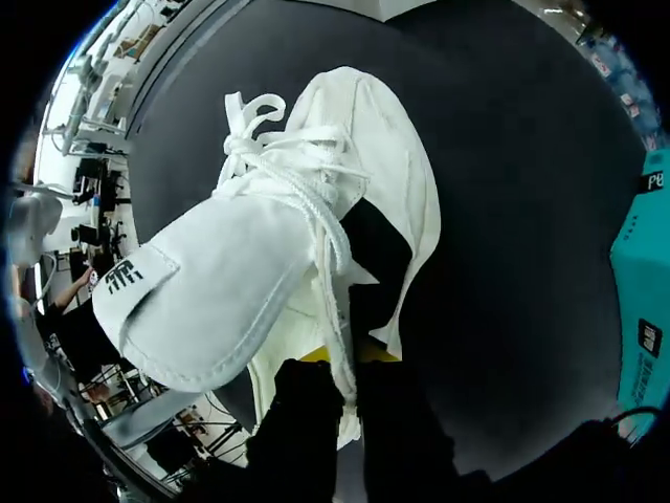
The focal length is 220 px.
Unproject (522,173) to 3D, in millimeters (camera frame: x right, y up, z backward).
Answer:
(167, 82, -153)

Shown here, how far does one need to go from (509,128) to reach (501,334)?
0.21m

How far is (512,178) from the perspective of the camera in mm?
158

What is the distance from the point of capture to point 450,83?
0.524ft

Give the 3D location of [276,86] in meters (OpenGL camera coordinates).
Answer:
(-0.099, 0.229, -0.216)

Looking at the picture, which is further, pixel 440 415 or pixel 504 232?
pixel 440 415

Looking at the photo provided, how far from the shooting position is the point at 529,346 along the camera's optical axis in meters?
0.17

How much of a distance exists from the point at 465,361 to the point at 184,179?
487mm

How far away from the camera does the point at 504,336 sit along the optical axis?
0.575 feet

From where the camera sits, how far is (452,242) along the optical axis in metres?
0.18

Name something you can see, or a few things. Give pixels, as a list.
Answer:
- white shoe (315,240)

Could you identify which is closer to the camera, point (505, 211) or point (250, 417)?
point (505, 211)

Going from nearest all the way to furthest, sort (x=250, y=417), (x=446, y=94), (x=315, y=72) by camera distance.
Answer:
(x=446, y=94) → (x=315, y=72) → (x=250, y=417)

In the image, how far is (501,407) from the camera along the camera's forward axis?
17.8cm

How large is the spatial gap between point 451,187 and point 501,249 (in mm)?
75

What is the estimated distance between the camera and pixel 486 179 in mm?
167

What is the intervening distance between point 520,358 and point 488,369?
4.1 centimetres

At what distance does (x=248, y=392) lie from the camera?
0.29 meters
